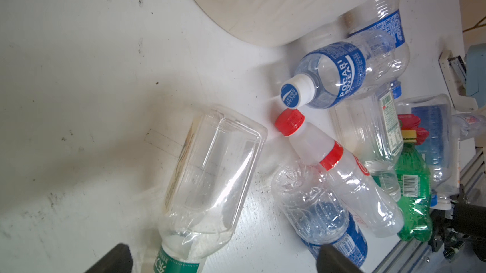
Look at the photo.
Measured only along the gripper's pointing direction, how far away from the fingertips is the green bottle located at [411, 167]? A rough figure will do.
7 inches
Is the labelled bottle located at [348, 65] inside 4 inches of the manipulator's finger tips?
Nope
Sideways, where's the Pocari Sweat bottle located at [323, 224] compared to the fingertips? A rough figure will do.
Right by 4 inches
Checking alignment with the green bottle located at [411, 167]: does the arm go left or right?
Right
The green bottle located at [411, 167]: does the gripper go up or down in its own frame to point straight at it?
Down
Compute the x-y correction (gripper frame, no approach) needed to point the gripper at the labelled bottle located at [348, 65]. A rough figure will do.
Right by 5 inches, up by 3 inches
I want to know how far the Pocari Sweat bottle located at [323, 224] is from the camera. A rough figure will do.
8 inches
